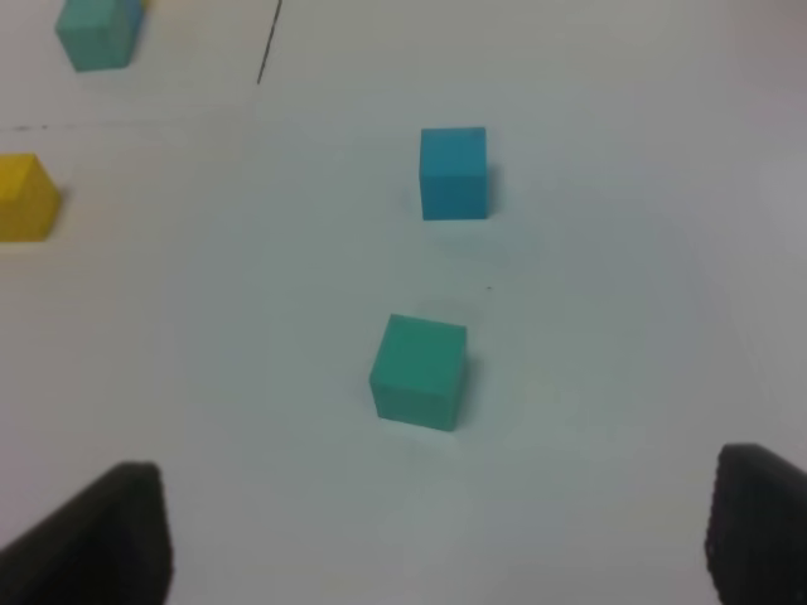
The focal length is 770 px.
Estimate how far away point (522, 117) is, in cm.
54.1
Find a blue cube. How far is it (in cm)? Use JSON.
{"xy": [454, 173], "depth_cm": 45.0}
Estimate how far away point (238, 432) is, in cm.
39.7
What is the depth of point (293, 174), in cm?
51.7
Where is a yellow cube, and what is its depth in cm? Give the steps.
Position in the image: (24, 197)
Opposite edges: (30, 154), (30, 241)
Span in the image = 241 − 154 = 87 px
Actual span ≈ 5.5 cm
Distance from the camera = focal length × actual span / span in the image = 770 × 5.5 / 87 = 48.7 cm
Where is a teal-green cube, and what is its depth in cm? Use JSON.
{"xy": [419, 372], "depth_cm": 36.4}
